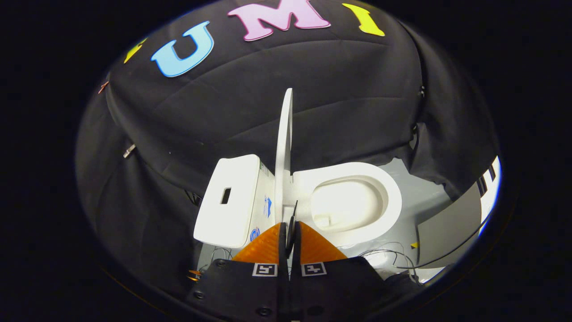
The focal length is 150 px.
Can you see the tank? Reply YES or NO.
Answer:
YES
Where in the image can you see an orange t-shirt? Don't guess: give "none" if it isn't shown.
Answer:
none
